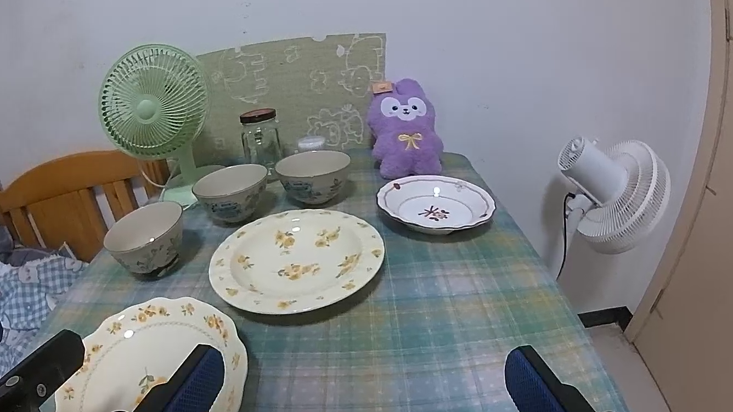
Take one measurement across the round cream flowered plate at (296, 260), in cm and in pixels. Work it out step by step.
Physical size ≈ 20.6 cm
Opposite edges: (209, 280), (383, 243)
Size in pixels = √((383 − 209)² + (280 − 243)²) = 178 px
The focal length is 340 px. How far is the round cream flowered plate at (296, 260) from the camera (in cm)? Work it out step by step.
Distance from the camera = focal length × physical size / size in pixels = 340 × 20.6 / 178 = 39.3 cm
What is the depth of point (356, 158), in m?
0.731
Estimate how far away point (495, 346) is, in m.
0.302
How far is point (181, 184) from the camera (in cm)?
63.7
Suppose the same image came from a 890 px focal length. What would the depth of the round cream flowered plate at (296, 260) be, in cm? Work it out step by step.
Distance from the camera = focal length × physical size / size in pixels = 890 × 20.6 / 178 = 103.0 cm
